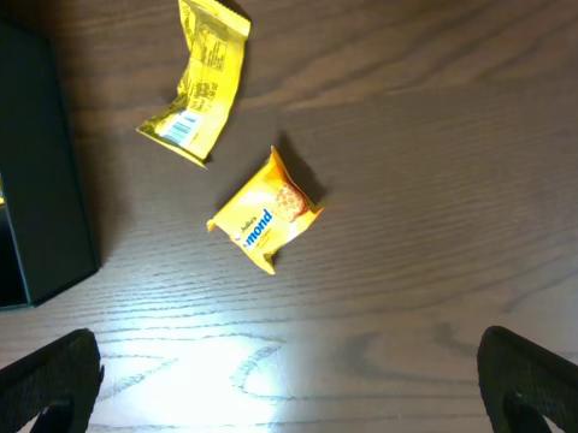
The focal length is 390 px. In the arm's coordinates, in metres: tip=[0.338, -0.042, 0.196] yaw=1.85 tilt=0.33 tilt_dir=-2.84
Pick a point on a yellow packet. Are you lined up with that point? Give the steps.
Yellow packet: at (269, 212)
Spot straight below the gripper: (286, 238)
Error right in the picture ~ -0.012 m
Error up in the picture ~ 0.019 m
Picture right, in the arm's axes = (cos(yaw), sin(yaw)) = (cos(1.85), sin(1.85)) = (-0.276, 0.961)
Picture up, in the arm's axes = (-sin(yaw), cos(yaw)) = (-0.961, -0.276)
Move = error right * picture right + error up * picture up = -0.012 * (-0.276, 0.961) + 0.019 * (-0.961, -0.276) = (-0.015, -0.017) m
Target = tip + move = (0.338, -0.042) + (-0.015, -0.017) = (0.323, -0.059) m
Length of the move = sqrt((-0.015)**2 + (-0.017)**2) = 0.023 m
Lined up (within 0.02 m)? 0.023 >= 0.02, so no
